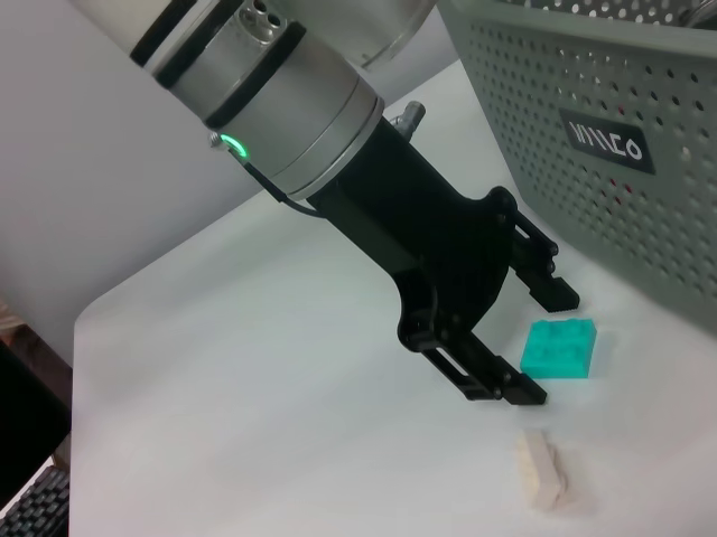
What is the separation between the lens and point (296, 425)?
40.2cm

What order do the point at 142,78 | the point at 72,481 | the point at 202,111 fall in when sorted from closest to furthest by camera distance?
the point at 202,111, the point at 72,481, the point at 142,78

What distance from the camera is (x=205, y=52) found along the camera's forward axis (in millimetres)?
241

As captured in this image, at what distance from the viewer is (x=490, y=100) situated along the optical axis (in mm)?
380

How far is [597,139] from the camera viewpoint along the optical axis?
0.948 feet

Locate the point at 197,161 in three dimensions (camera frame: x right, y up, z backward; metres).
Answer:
(-0.169, 0.111, -0.686)

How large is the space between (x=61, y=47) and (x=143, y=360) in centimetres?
28.7

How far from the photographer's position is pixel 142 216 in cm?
68.8

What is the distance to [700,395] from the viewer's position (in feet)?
0.966

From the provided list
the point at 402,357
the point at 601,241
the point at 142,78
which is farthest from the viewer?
the point at 142,78

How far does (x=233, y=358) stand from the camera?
0.490m

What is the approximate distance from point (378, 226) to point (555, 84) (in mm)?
100

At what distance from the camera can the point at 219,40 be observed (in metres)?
0.240

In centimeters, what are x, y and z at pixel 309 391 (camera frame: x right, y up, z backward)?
(-3.5, -7.4, -42.1)

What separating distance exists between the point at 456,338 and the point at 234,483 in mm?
177

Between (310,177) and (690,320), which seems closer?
(310,177)

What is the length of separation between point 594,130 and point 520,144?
90 millimetres

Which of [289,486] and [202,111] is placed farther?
[289,486]

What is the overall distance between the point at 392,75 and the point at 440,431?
0.478m

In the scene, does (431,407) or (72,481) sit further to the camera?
(72,481)

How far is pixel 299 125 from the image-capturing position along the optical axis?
0.255 meters

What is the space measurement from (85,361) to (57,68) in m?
0.260

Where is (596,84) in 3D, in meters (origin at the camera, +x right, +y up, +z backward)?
(0.089, 0.072, -0.264)
